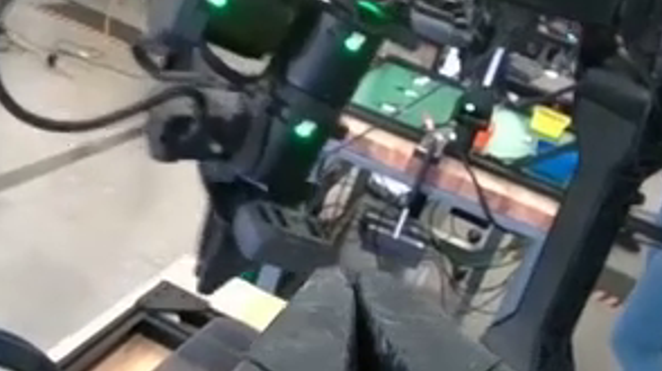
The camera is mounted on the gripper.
### depth from camera for the spot at pixel 41,338
Answer in a sentence.
The distance from the camera to the spot at pixel 41,338 comes out to 6.5 ft.

### Taking depth into account, what's the distance between the spot at pixel 489,286 and the spot at pixel 455,189? Answer in a sentence.
Measured in 3D, the distance from the spot at pixel 489,286 to the spot at pixel 455,189 is 4.6 ft.

### Between the spot at pixel 142,216 and the spot at pixel 379,367, how far is it? Answer in a sentence.
A straight line from the spot at pixel 379,367 to the spot at pixel 142,216 would be 9.3 ft long.

### Which is nearer to the camera, would you say: the spot at pixel 57,318 or the spot at pixel 379,367? Answer in a sentence.
Between the spot at pixel 57,318 and the spot at pixel 379,367, the one that comes first in depth is the spot at pixel 379,367.

### is the spot at pixel 455,189 nearer to camera compared to the spot at pixel 305,169
Return a boolean.
false

### Based on this photo, what's the distance between the spot at pixel 41,338 and the spot at pixel 305,169? Answer in a sentence.
Between the spot at pixel 41,338 and the spot at pixel 305,169, the distance is 5.8 ft.

### What's the z-distance of the spot at pixel 142,216 from the camera? Answer in a sentence.
From where the picture was taken, the spot at pixel 142,216 is about 9.3 ft away.

### What's the camera depth reading for the spot at pixel 489,286? Answer in a sentence.
The range from the camera to the spot at pixel 489,286 is 9.9 ft.

